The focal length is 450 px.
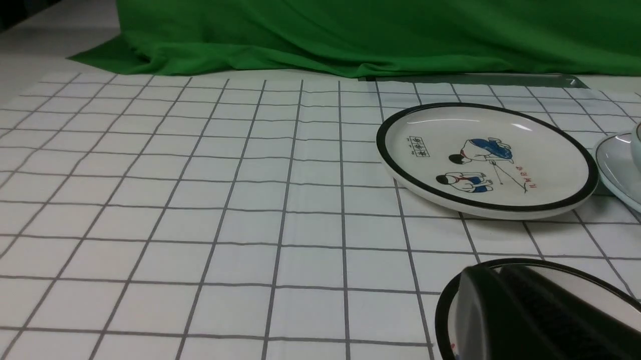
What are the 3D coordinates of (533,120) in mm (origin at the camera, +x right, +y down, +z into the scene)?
(216, -67, 464)

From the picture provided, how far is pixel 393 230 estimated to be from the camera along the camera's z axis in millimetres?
352

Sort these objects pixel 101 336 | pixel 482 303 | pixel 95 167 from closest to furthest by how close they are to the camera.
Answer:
pixel 482 303, pixel 101 336, pixel 95 167

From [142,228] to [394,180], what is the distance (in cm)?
21.5

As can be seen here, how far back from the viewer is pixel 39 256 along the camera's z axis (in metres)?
0.318

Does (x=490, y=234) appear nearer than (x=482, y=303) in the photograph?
No

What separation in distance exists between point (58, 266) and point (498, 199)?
33.7cm

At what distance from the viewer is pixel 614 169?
1.342 ft

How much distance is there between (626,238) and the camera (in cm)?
35.4

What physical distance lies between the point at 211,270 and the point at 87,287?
0.258 feet

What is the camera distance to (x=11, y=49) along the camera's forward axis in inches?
25.43

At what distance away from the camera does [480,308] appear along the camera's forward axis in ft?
0.327

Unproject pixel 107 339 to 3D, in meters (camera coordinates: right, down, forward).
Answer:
(-0.124, 0.090, 0.265)

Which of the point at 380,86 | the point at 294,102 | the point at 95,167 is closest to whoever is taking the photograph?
the point at 95,167

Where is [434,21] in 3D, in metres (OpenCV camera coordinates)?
(0.148, -0.215, 0.594)

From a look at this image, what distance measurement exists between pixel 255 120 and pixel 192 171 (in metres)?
0.112

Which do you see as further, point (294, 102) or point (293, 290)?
point (294, 102)

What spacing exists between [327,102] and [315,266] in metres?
0.270

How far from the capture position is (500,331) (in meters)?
0.091

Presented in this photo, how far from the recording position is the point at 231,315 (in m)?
0.282

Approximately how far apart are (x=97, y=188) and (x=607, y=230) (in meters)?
0.418

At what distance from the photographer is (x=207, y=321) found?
27.7 cm

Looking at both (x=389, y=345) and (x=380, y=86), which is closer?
(x=389, y=345)
